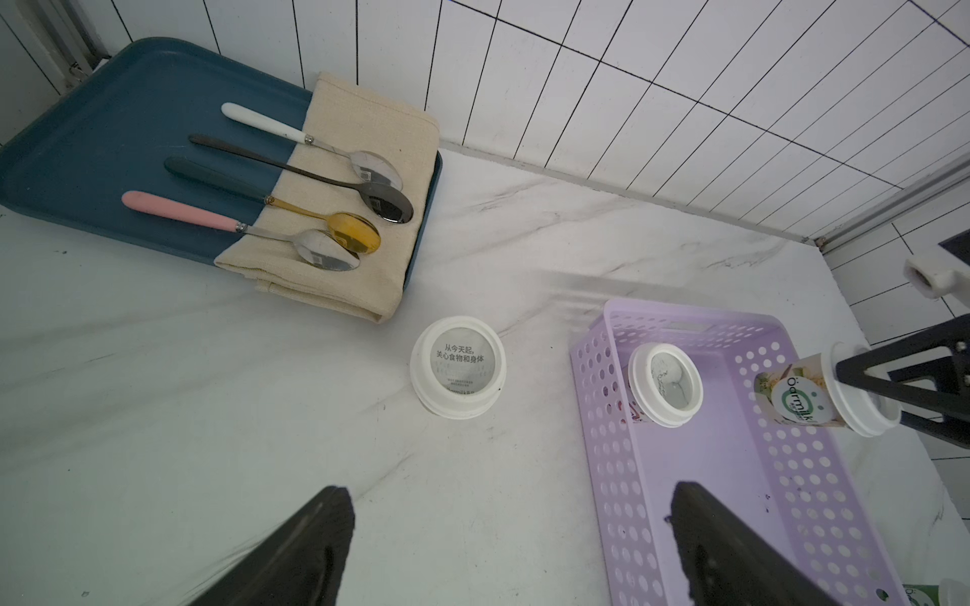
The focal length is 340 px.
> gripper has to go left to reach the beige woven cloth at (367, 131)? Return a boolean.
true
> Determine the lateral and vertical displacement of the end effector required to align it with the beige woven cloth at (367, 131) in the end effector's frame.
left: 14.5 centimeters; up: 7.8 centimeters
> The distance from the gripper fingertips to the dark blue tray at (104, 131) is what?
44.2 centimeters
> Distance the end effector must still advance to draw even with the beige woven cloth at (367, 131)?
35.1 centimeters
